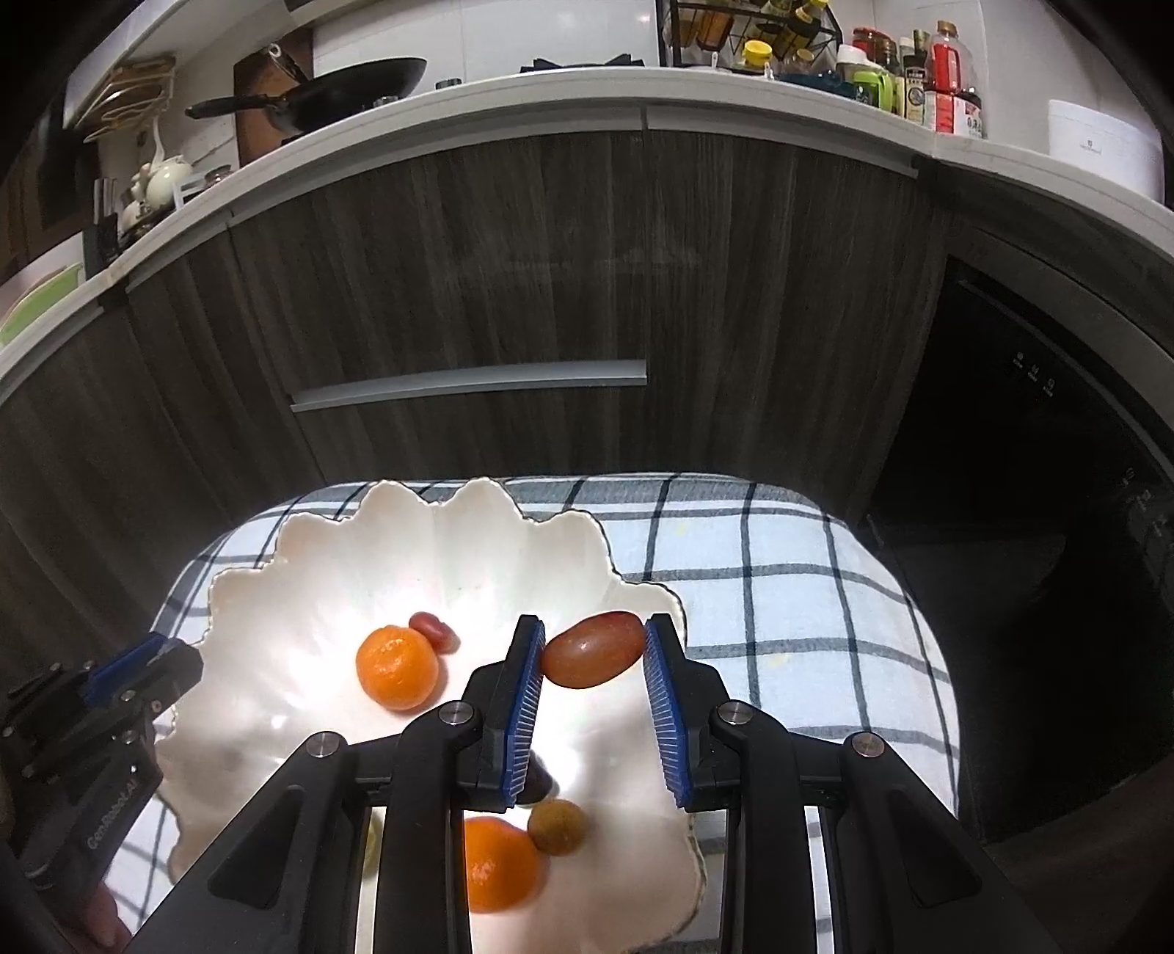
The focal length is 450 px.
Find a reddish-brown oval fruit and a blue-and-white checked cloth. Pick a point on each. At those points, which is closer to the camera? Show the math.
Reddish-brown oval fruit: pixel (593, 650), depth ~ 11.3 cm
Blue-and-white checked cloth: pixel (793, 588), depth ~ 25.7 cm
Comparison: 11.3 < 25.7
Closer: reddish-brown oval fruit
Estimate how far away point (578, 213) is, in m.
0.445
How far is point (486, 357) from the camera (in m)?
0.586
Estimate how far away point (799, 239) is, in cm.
44.3
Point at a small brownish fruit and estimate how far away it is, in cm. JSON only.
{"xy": [556, 828], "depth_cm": 15.1}
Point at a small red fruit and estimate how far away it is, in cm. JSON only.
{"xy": [434, 632], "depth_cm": 23.1}
